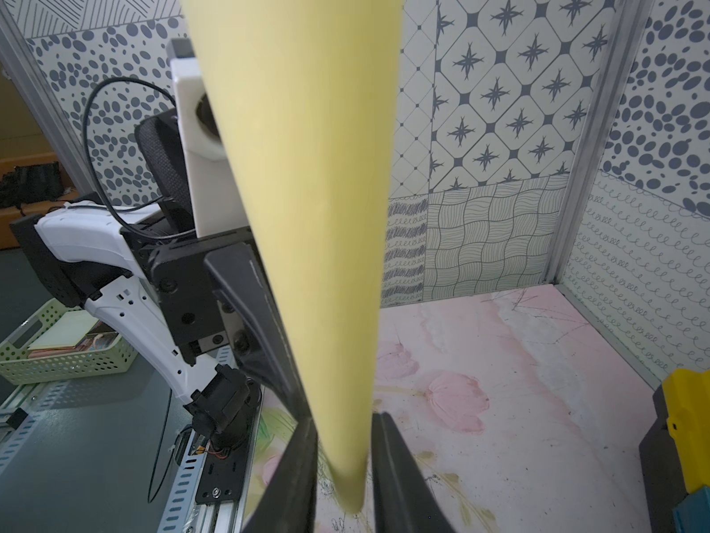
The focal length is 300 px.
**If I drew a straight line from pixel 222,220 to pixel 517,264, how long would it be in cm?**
81.7

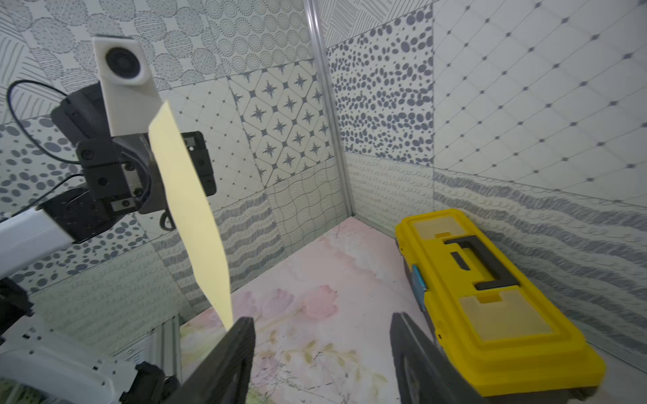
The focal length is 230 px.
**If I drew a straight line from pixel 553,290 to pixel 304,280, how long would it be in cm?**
60.9

